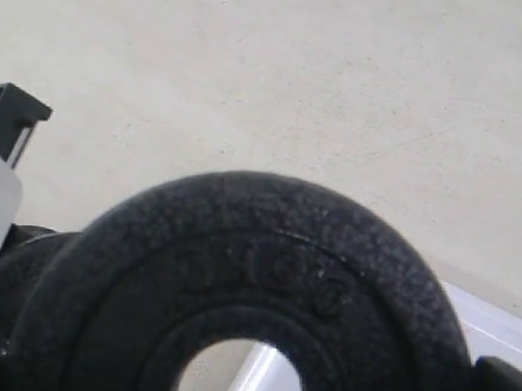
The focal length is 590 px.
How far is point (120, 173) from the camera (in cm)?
47.3
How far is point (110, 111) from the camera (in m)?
0.50
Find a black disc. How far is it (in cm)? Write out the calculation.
Pixel: (206, 260)
Edge pixels: (8, 361), (468, 361)
Apparent span = 468 − 8 = 460 px
True span ≈ 7.8 cm
Depth = focal length × true span ÷ apparent span = 590 × 7.8 ÷ 460 = 10.0 cm
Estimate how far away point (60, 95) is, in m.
0.52
